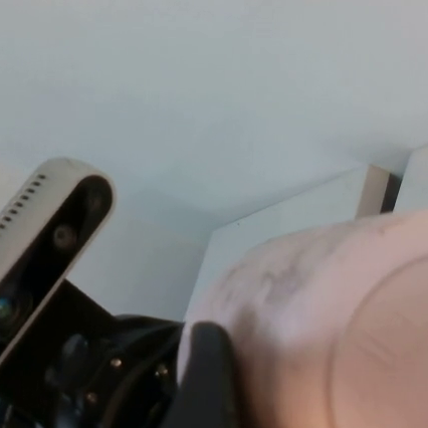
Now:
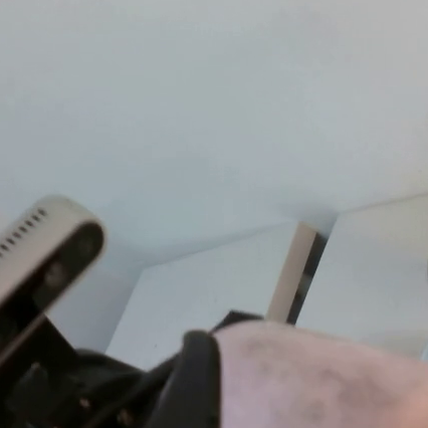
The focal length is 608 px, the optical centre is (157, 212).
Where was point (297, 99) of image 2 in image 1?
[349, 31]
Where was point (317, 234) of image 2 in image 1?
[391, 175]
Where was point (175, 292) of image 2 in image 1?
[246, 252]
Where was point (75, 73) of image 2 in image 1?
[110, 40]
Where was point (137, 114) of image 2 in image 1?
[179, 73]
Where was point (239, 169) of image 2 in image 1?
[296, 116]
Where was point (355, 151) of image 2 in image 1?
[421, 78]
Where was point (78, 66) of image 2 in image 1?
[112, 32]
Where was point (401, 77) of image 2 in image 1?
out of view
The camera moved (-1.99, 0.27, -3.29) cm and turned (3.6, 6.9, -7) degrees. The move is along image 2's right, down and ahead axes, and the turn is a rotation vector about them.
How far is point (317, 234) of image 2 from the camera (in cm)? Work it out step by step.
Same point in image 1: (391, 175)
Lens distortion: small
Corrected for the turn = (391, 175) rotated by (-3.6, -6.9, 7) degrees = (311, 237)
Shift in x = 311 - 317 = -6 px, too small to triangulate
Depth by eye ≈ 92.1 cm
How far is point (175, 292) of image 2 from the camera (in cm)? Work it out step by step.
Same point in image 1: (246, 252)
Lens distortion: small
Corrected for the turn = (246, 252) rotated by (-3.6, -6.9, 7) degrees = (165, 296)
Shift in x = 165 - 175 = -10 px
Pixels from centre = 165 - 157 = 8 px
Depth = (focal length · move right - pixels from centre · move ahead) / shift = (608 · (-1.99) - 8 · (-3.29)) / (-10) = (-1209.92 - (-26.32)) / (-10) = -1183.6 / (-10) = 118.4 cm
